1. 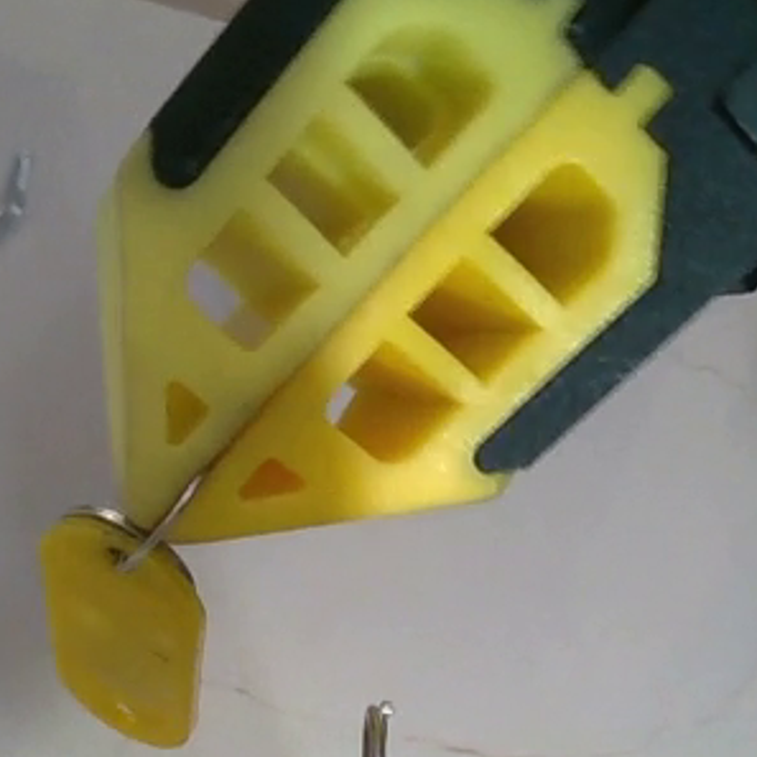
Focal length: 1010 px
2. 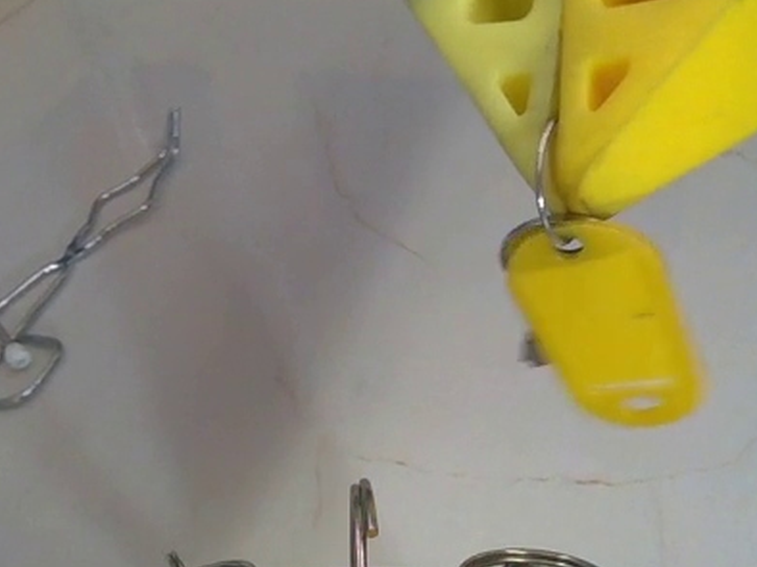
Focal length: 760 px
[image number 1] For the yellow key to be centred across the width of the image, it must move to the right.
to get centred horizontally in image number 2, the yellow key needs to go left.
